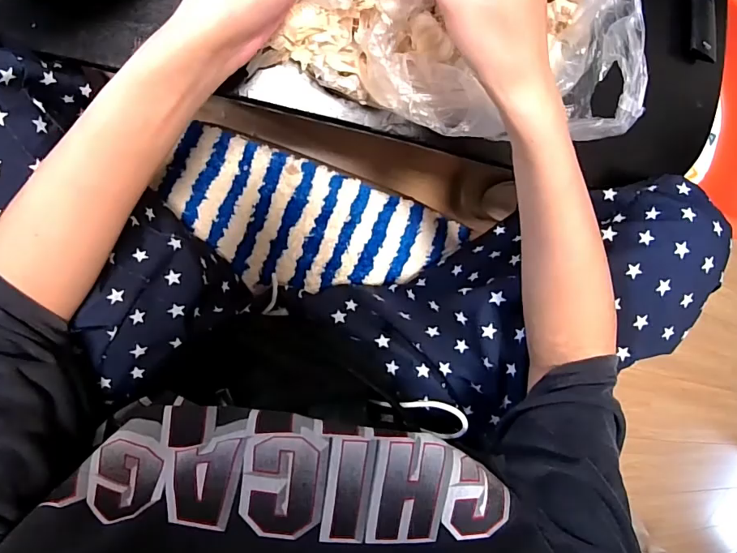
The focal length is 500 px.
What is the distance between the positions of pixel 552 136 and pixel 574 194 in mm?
40

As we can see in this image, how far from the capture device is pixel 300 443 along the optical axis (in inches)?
9.81

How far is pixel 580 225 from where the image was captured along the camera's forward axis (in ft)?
0.903

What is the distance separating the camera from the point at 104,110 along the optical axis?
0.204 m

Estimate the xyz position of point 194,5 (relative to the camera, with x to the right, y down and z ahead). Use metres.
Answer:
(-0.075, -0.123, 0.191)

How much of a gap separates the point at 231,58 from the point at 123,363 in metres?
0.260

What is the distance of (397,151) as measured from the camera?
31.23 inches

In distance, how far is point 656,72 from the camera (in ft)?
1.298

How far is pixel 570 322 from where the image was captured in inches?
12.12

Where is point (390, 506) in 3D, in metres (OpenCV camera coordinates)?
(0.015, 0.121, 0.245)

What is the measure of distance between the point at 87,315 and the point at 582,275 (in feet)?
1.076

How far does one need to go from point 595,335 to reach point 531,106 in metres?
0.160

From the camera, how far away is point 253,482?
0.741 feet

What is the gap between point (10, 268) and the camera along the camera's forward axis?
0.223 meters

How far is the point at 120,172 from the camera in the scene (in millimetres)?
224

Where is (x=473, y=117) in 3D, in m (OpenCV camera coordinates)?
(0.066, -0.095, 0.290)

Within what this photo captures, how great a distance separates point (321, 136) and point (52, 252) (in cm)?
55.5
